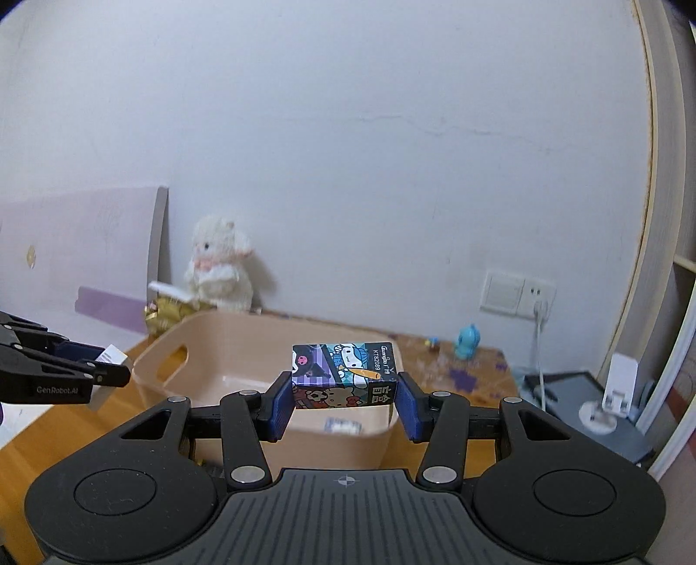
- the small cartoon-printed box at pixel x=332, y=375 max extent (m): 0.04
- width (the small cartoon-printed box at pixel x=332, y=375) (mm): 27
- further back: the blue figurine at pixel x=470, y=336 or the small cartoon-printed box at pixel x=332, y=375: blue figurine
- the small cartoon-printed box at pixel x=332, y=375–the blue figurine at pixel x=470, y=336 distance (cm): 53
